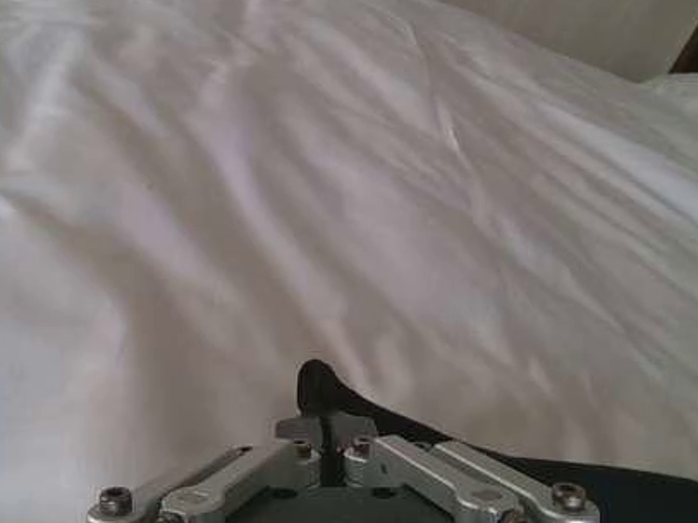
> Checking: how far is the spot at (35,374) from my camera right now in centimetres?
roughly 21.2 cm
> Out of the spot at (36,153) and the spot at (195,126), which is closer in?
the spot at (36,153)
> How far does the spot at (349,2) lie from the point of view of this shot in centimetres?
roughly 97.6 cm
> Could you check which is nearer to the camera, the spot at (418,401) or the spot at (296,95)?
the spot at (418,401)
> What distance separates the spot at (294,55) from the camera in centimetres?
roughly 68.6 cm
